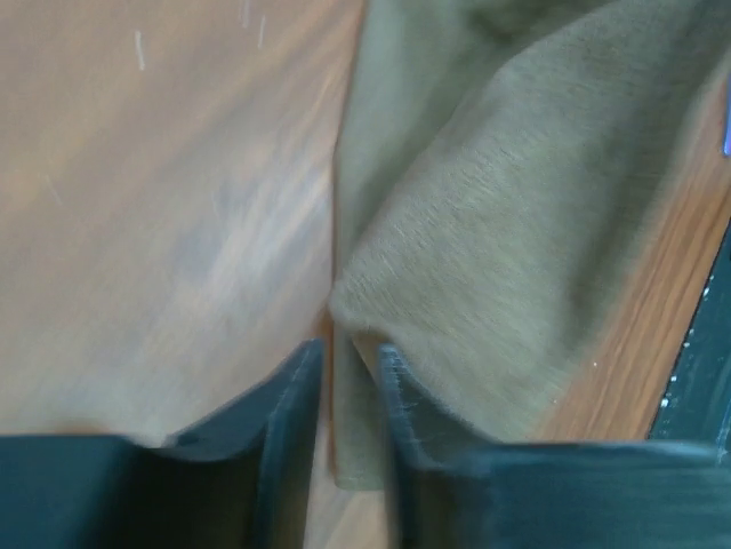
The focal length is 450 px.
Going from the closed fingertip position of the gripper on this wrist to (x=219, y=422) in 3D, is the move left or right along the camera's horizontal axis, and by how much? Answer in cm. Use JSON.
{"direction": "left", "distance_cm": 1.9}

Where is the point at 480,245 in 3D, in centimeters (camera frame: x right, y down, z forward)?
(8.2, -2.5, 34.0)

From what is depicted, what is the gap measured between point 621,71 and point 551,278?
21.5 centimetres

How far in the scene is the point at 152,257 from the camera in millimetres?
279

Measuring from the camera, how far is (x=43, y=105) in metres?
0.274

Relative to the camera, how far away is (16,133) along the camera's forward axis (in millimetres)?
268

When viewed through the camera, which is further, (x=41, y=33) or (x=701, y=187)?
(x=701, y=187)

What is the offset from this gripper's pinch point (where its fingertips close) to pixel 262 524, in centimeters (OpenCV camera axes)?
(-0.5, 0.5, -9.5)

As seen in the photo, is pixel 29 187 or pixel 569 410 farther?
pixel 569 410

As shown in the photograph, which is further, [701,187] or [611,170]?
[701,187]

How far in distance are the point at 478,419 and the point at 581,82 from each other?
0.306m

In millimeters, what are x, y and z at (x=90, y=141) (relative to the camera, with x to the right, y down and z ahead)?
(-179, -86, 279)

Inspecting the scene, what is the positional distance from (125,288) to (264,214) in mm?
98

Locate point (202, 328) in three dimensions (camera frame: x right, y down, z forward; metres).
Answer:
(-0.108, 0.032, 0.281)

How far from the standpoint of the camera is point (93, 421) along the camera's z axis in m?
0.257

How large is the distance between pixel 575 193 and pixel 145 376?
0.356 meters

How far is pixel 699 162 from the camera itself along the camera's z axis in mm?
426

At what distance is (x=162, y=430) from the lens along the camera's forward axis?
266mm

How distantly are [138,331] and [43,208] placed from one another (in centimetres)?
9.3

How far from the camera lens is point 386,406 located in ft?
0.296

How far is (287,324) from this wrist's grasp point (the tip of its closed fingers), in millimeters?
155

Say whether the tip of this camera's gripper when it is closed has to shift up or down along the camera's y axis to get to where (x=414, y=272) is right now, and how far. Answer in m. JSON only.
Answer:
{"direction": "up", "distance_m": 0.028}

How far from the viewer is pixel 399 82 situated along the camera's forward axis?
34.6 cm

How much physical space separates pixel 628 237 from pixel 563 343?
11.9cm

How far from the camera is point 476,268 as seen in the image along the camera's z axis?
1.103 ft

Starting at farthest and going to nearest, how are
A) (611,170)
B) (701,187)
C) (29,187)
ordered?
1. (701,187)
2. (611,170)
3. (29,187)

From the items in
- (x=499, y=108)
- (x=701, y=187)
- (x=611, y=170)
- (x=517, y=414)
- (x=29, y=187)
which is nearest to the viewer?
(x=29, y=187)
